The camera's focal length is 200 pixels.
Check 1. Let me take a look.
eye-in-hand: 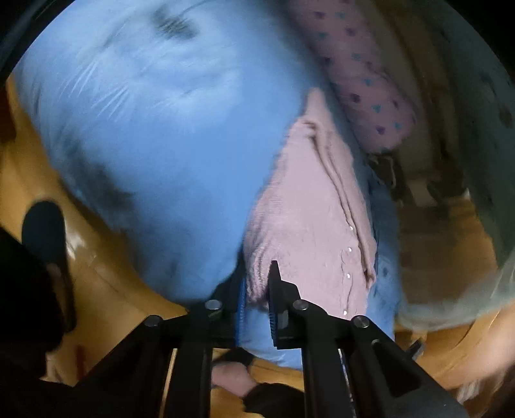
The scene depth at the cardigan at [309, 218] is 203 mm.
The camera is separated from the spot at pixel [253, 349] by 128 mm.
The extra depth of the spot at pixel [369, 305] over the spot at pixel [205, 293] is 369 mm.
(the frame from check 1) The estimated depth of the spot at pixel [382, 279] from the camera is 557 mm.
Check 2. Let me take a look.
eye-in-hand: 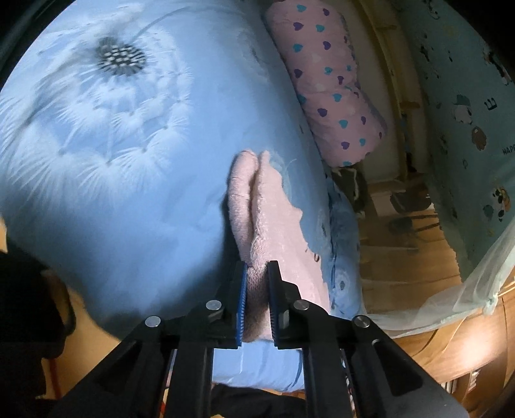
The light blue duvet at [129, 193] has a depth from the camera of 98 mm.
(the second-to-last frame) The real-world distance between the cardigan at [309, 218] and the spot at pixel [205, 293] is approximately 139 mm.
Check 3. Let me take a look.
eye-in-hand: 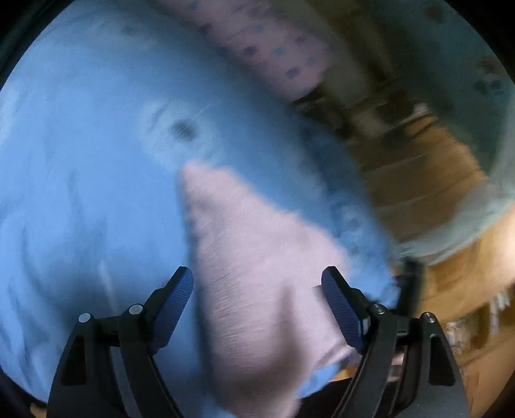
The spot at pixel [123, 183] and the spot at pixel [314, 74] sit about 779 mm from each other.
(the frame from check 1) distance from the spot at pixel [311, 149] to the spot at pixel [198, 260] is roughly 221 mm
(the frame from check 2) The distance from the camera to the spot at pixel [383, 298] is 825 mm.
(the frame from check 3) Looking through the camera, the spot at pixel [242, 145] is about 347 mm away.
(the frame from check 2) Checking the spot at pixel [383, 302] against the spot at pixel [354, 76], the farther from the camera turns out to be the spot at pixel [383, 302].
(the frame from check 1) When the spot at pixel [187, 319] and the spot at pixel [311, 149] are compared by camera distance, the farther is the spot at pixel [311, 149].
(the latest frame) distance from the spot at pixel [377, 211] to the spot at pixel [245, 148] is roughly 786 mm
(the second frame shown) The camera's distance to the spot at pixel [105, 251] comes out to 79 mm.
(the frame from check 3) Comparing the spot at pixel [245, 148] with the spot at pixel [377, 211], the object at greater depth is the spot at pixel [377, 211].
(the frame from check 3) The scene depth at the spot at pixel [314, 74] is 608 mm.
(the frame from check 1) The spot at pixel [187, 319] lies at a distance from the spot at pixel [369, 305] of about 573 mm.
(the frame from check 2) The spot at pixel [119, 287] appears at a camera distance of 84 mm.
